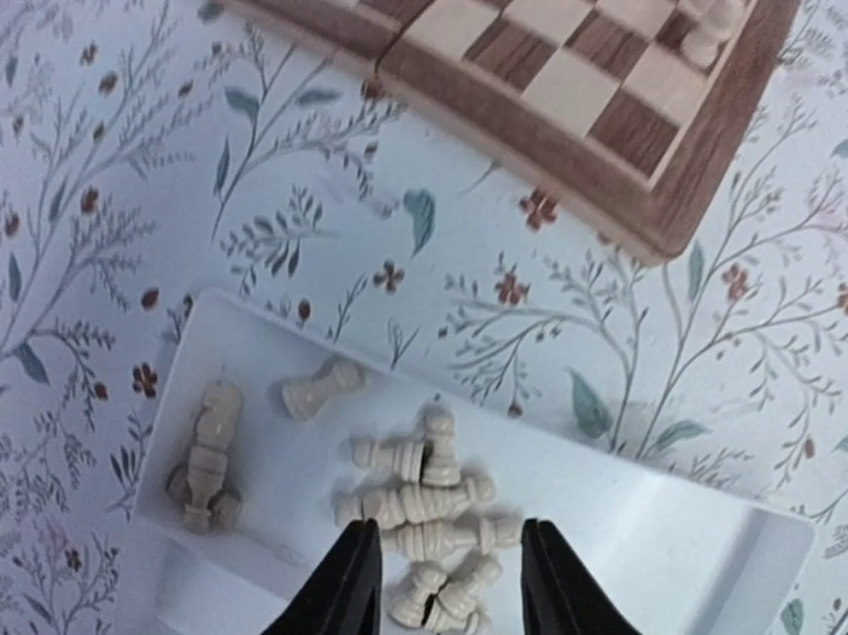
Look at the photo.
To reach the board @ (550,61), how far do I go left or right, up or down, forward or back? Reply in plain English.

You'd move 4.0 cm to the right, 9.6 cm up and 14.1 cm forward.

Give the horizontal offset in the image from the fingertips to the pale pawn @ (402,458). Reply in plain English.

About 1.9 cm to the left, I think.

Teleop check: in the wrist view, should I jog up or down to line up with the white tray @ (699,564), and how far? Reply in plain English.

It's 9.8 cm down.

